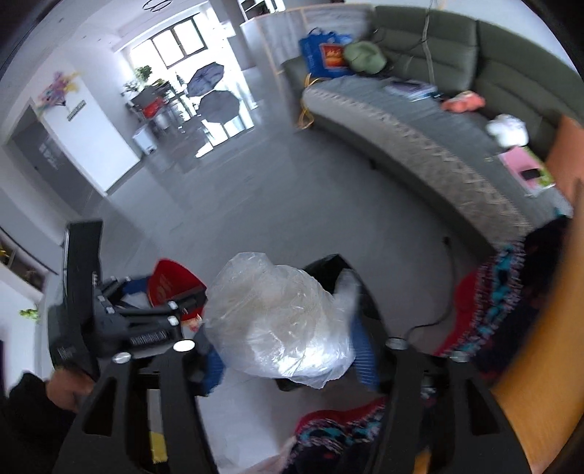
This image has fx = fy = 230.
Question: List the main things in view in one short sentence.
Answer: There is a crumpled translucent plastic bag, a black gripper, a long sofa with assorted items on it, a blue bag, a patterned cloth, a grey floor and a window.

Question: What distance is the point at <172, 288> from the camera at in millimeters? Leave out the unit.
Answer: 207

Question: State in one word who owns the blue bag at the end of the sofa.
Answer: Unknown

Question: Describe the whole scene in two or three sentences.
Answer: This is a tilted indoor view of a room with a smooth grey floor and a long sofa with various items along its seat. In the foreground, a crumpled translucent plastic bag is at the black gripper, near a dark patterned cloth. Daylight comes through a window at the far end of the room.

